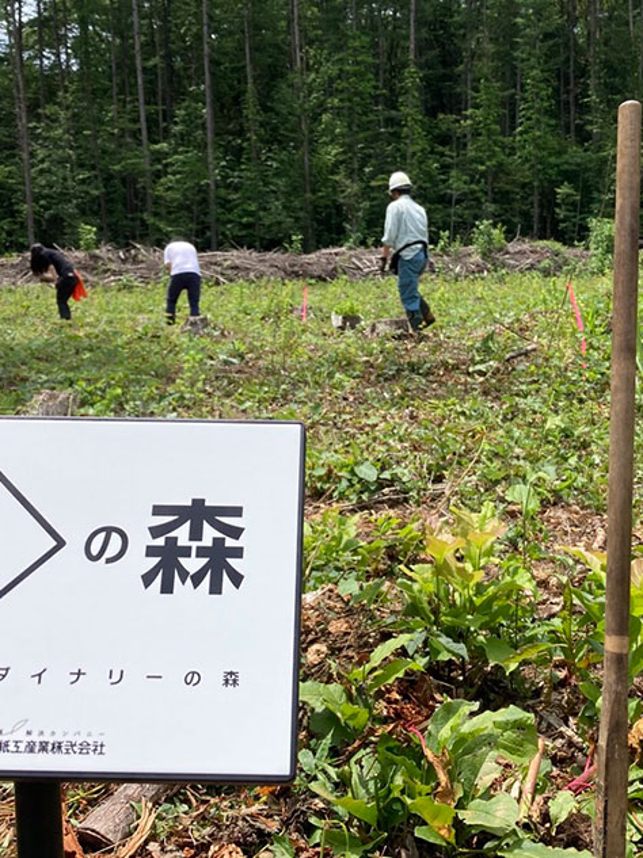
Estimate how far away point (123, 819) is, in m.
2.141
